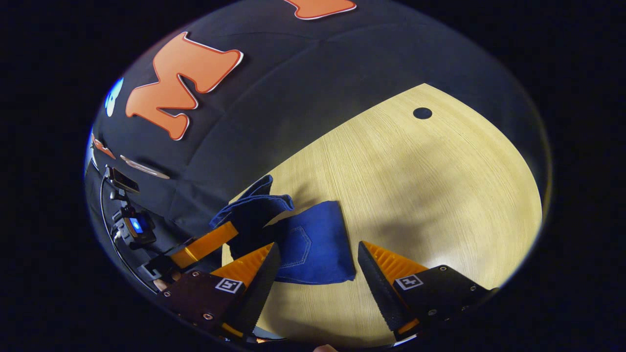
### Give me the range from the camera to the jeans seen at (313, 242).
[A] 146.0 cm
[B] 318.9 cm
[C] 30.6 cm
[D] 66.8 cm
[C]

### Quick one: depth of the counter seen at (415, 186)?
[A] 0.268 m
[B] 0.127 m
[A]

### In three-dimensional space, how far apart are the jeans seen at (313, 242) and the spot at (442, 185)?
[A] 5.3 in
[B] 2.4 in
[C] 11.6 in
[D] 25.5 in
[C]

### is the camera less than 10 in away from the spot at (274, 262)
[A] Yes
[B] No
[A]

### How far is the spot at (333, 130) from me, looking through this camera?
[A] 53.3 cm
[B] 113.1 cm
[A]

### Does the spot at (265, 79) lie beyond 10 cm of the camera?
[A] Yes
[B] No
[A]

